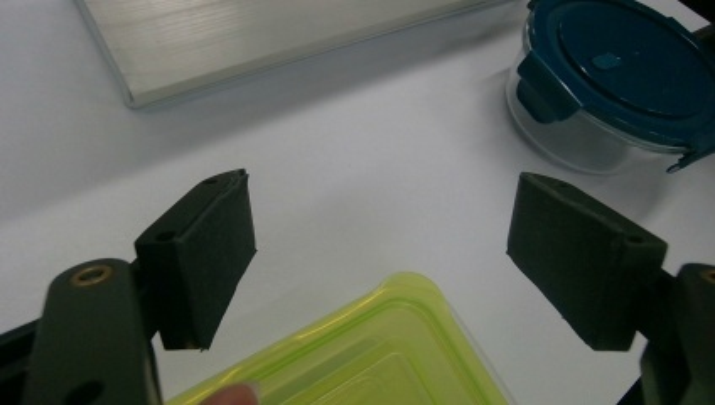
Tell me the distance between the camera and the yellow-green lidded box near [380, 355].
17 cm

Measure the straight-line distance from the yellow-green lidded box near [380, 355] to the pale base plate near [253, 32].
24 cm

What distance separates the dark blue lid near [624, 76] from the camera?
24 cm

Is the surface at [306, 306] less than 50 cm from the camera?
yes

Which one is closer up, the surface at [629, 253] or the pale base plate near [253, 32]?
the surface at [629, 253]

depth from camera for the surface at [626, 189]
29 cm

